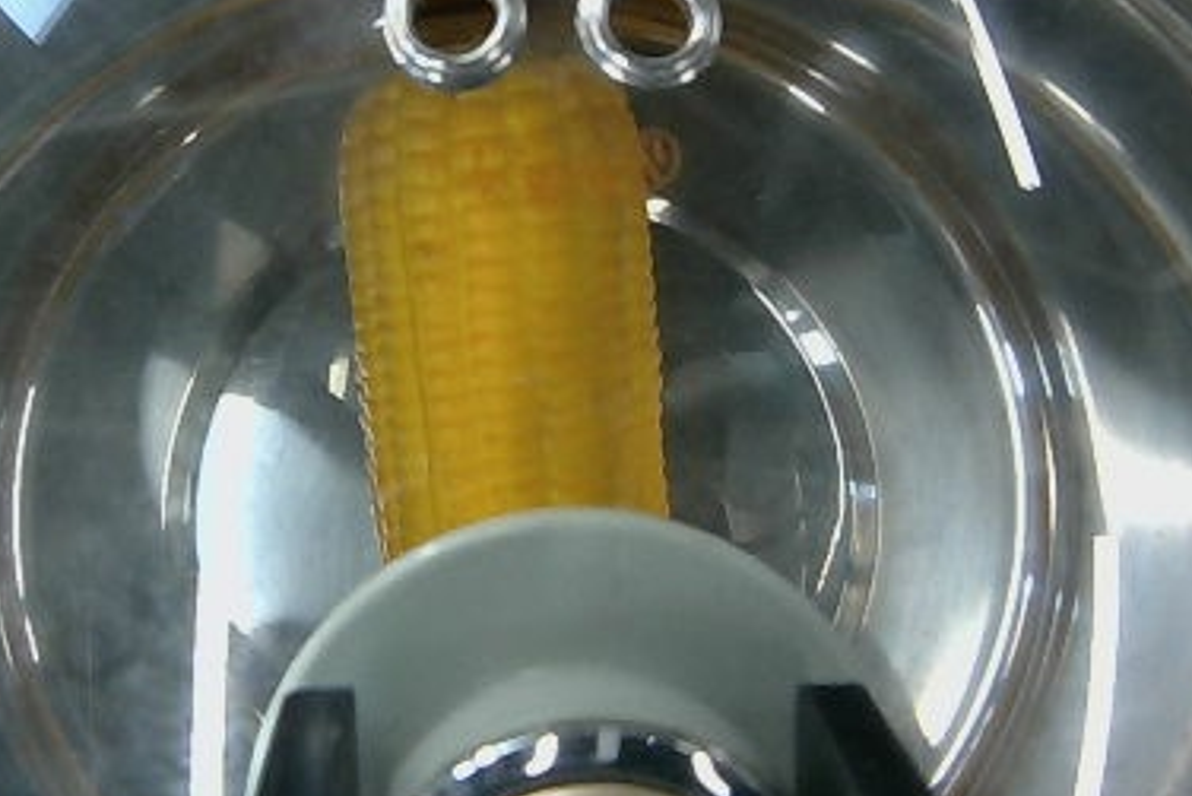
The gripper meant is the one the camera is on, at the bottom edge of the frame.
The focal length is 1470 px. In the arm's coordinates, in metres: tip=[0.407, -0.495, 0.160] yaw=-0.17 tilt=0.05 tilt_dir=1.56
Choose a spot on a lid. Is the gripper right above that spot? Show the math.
Lid: pixel (1060, 366)
Going straight down, the gripper lands at: (575, 766)
Gap right in the picture ≈ 0.086 m
Gap up in the picture ≈ 0.032 m
Picture right, in the arm's axes = (cos(yaw), sin(yaw)) = (cos(-0.17), sin(-0.17)) = (0.986, -0.169)
Picture up, in the arm's axes = (-sin(yaw), cos(yaw)) = (0.169, 0.986)
Move = gap right * picture right + gap up * picture up = 0.086 * (0.986, -0.169) + 0.032 * (0.169, 0.986) = (0.090, 0.017) m
Target = tip + move = (0.407, -0.495) + (0.090, 0.017) = (0.497, -0.478) m
Distance to move = sqrt(0.090^2 + 0.017^2) = 0.092 m
Lined up (within 0.02 m)? 0.092 >= 0.02, so no
